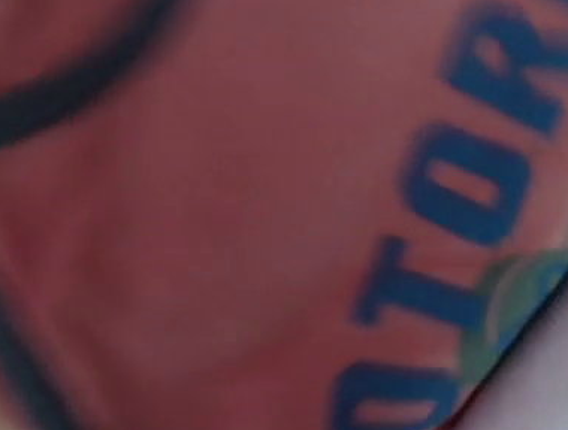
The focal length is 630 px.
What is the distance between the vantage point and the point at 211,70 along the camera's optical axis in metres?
0.141

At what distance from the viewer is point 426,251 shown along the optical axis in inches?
4.55

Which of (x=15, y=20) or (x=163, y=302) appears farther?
(x=15, y=20)

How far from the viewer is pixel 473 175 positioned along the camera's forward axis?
112mm

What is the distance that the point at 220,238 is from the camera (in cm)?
13.7

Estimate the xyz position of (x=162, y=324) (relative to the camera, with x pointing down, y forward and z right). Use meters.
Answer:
(0.025, 0.141, -0.028)

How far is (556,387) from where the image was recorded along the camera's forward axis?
110mm

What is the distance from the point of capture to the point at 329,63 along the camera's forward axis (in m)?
0.126

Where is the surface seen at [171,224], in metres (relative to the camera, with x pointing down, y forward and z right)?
(0.002, 0.143, -0.026)

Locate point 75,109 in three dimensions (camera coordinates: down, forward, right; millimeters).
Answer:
(-30, 163, -56)

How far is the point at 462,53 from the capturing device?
11.3 cm

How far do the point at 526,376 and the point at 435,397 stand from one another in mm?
19

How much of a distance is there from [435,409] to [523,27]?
7.5 centimetres

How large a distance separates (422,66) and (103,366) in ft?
0.328

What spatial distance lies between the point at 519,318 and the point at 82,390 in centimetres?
10.4

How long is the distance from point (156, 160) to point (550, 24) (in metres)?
0.093

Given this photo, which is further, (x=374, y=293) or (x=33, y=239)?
(x=33, y=239)

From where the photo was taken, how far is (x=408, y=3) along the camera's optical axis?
11.8cm

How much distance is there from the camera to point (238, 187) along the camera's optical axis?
0.136m

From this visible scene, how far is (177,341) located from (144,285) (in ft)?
0.051

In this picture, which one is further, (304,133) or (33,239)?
(33,239)

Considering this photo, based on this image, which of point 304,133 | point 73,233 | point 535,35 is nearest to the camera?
point 535,35

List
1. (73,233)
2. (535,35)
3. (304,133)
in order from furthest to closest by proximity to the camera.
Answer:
(73,233)
(304,133)
(535,35)
